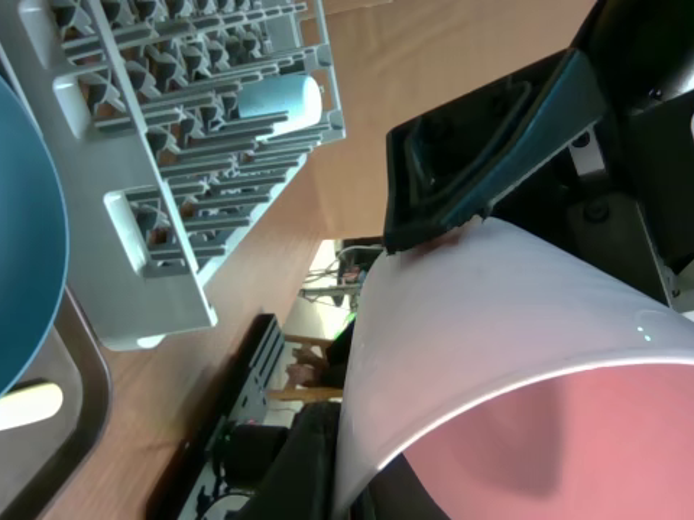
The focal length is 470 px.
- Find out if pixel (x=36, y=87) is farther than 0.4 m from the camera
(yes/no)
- no
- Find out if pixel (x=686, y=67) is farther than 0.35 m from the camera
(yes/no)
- no
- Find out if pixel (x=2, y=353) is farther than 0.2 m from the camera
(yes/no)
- yes
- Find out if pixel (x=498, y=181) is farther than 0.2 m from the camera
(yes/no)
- no
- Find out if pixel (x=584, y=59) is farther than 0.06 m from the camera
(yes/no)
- yes
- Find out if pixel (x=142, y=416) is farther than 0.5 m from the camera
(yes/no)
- no
